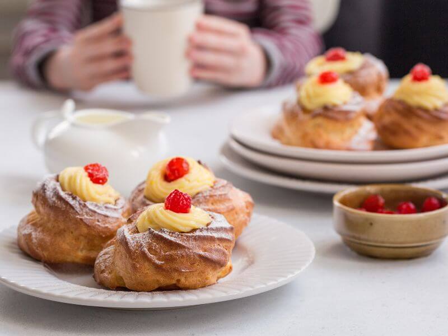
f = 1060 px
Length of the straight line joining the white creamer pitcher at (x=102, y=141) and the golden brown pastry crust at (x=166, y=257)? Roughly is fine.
23 cm
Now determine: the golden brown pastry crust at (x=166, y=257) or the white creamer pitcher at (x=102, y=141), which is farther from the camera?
The white creamer pitcher
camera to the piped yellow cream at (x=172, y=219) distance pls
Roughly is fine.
64 cm
